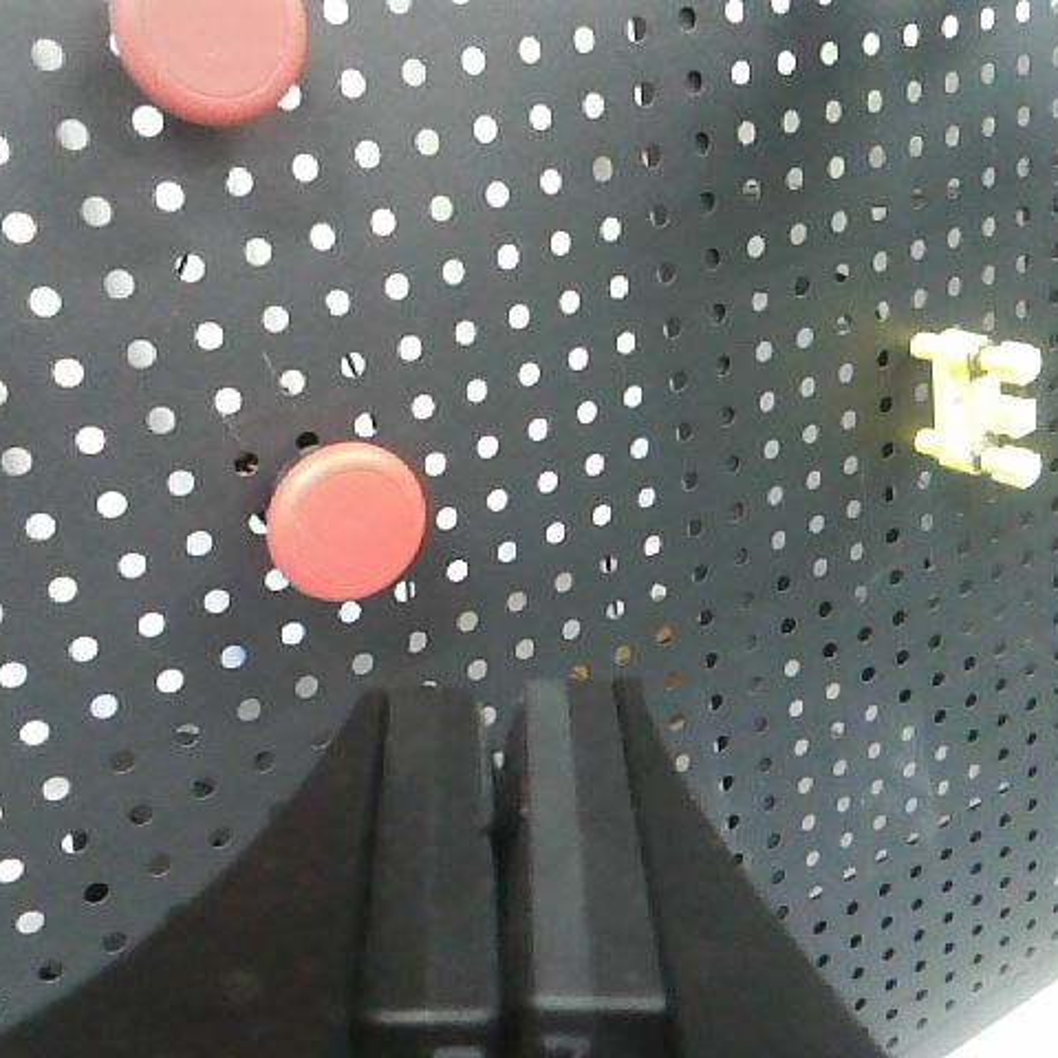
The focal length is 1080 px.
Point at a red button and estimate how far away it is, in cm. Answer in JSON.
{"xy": [217, 60], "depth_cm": 21.4}
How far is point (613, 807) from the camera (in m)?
0.10
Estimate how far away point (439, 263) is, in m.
0.27
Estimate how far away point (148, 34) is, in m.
0.20
